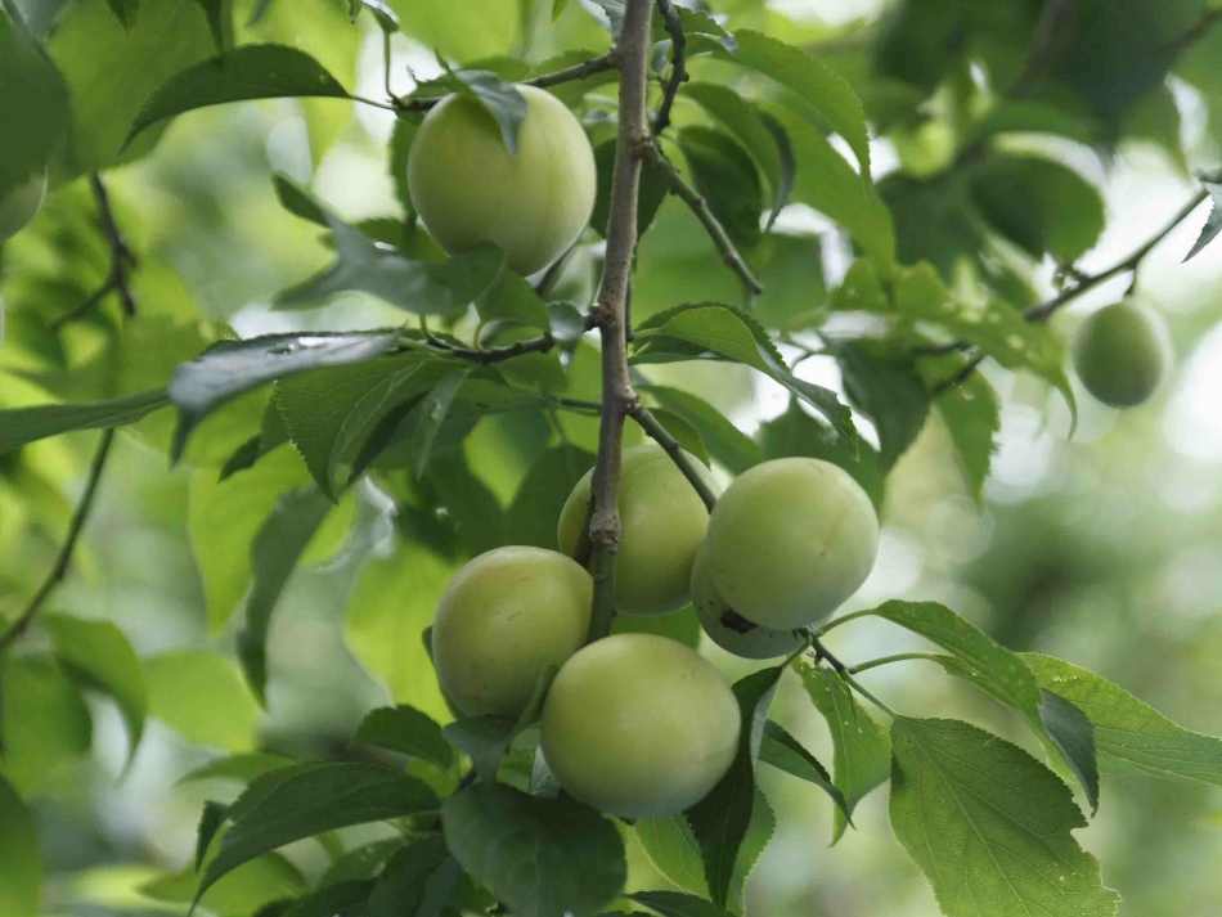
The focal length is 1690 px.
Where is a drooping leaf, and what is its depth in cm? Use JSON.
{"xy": [238, 81], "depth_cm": 44.3}
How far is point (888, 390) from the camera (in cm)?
56.8
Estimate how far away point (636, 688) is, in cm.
35.4
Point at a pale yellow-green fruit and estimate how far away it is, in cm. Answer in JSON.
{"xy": [638, 727], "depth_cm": 35.1}
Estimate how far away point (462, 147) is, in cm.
40.0
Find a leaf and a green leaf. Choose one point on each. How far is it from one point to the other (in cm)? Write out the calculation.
Leaf: pixel (317, 809), depth ≈ 40.1 cm
Green leaf: pixel (733, 787), depth ≈ 37.7 cm
Offset in the image plane ≈ 9.8 cm
Depth offset = 40.1 - 37.7 = 2.4 cm
Straight-line distance = √(offset in the image plane² + depth offset²) = √(9.8² + 2.4²) = 10.1 cm
